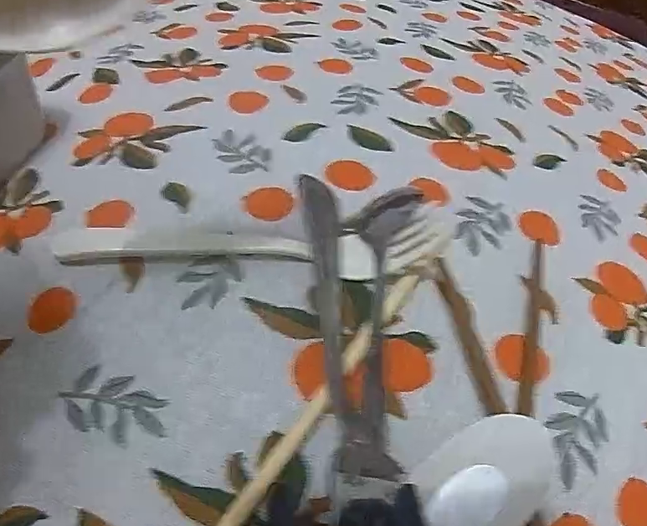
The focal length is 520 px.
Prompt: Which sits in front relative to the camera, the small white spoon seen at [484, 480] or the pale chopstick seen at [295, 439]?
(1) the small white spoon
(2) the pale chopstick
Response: (1) the small white spoon

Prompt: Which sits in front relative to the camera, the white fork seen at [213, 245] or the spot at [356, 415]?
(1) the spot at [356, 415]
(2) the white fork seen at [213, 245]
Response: (1) the spot at [356, 415]

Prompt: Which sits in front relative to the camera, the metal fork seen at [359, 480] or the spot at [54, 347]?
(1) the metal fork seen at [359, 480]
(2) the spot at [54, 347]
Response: (1) the metal fork seen at [359, 480]

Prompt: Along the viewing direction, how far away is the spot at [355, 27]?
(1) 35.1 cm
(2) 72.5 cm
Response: (1) 35.1 cm

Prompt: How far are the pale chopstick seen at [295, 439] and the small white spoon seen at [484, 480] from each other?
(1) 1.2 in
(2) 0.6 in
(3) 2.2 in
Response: (3) 2.2 in

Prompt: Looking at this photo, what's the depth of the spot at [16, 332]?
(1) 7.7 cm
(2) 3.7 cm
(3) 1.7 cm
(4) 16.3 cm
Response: (4) 16.3 cm

